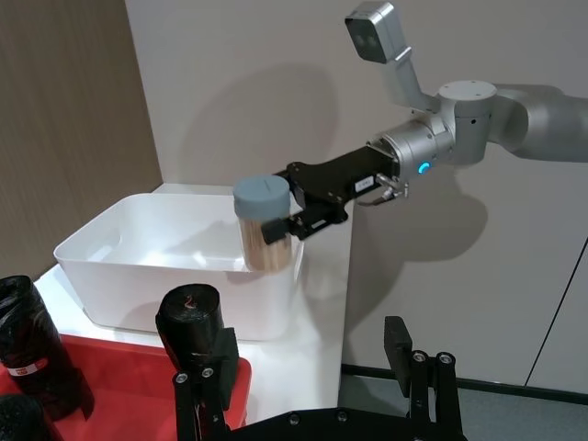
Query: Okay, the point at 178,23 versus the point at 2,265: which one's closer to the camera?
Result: The point at 2,265.
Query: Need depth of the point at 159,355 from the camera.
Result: 35 centimeters.
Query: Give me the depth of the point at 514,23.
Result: 66 centimeters.
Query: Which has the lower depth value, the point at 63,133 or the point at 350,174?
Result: The point at 350,174.
